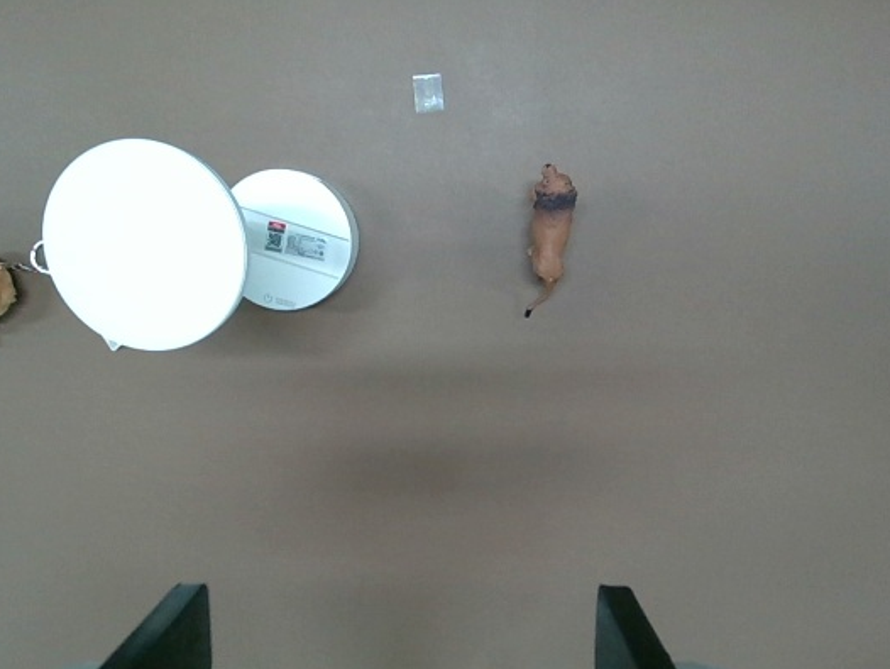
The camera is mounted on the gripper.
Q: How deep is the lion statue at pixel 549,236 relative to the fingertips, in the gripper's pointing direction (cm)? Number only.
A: 37.6
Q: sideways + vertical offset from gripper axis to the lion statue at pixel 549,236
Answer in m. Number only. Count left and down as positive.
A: (-0.092, -0.123)
